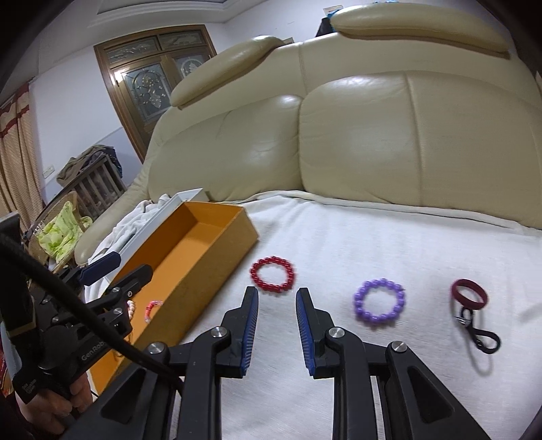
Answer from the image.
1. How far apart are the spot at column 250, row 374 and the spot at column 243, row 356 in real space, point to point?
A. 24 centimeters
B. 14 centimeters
B. 14 centimeters
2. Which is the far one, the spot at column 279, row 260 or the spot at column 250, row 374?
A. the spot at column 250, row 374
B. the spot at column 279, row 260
B. the spot at column 279, row 260
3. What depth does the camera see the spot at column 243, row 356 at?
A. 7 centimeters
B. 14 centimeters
A. 7 centimeters
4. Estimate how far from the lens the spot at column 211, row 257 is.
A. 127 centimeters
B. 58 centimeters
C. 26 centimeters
C. 26 centimeters
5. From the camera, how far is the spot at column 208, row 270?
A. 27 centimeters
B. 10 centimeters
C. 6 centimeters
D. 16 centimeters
A. 27 centimeters
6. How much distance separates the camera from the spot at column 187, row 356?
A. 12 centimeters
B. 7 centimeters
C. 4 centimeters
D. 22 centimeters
B. 7 centimeters
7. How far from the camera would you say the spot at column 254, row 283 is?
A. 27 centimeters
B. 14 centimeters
A. 27 centimeters
